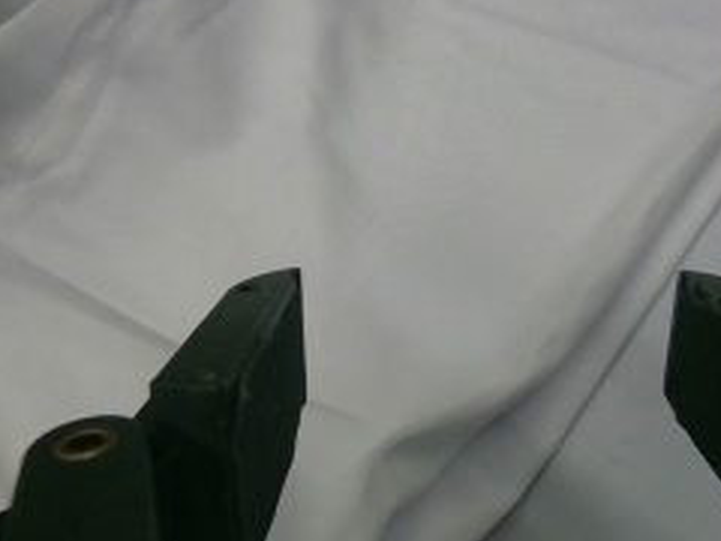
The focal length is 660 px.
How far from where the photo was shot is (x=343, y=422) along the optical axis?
146mm

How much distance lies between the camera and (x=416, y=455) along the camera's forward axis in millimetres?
139

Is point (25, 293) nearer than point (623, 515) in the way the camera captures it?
No

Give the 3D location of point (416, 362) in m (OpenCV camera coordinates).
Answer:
(0.013, 0.021, 0.150)

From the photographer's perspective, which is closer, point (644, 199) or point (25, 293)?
point (644, 199)

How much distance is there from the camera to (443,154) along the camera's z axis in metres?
0.180

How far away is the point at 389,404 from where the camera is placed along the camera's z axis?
0.479 feet

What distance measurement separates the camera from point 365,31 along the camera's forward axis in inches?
8.43

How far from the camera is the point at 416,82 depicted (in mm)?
197

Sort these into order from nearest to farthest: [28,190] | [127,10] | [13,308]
[13,308] → [28,190] → [127,10]

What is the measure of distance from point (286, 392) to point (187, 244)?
0.106 meters

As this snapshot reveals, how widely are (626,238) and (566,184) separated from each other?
0.073 ft

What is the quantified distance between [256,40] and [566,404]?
156 millimetres

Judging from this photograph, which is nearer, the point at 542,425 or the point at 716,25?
the point at 542,425

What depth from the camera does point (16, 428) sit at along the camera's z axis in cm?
16.2

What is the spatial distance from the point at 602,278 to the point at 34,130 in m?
0.180

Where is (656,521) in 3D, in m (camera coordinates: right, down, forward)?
(0.058, 0.049, 0.121)

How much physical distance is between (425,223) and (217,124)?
76mm

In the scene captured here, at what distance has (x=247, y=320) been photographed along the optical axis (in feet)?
0.276

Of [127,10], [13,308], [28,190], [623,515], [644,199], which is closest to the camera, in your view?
[623,515]

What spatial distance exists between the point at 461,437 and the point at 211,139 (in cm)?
11.8

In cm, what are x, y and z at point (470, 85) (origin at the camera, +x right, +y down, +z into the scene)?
(3.3, -5.5, 19.2)

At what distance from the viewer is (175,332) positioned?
0.545ft
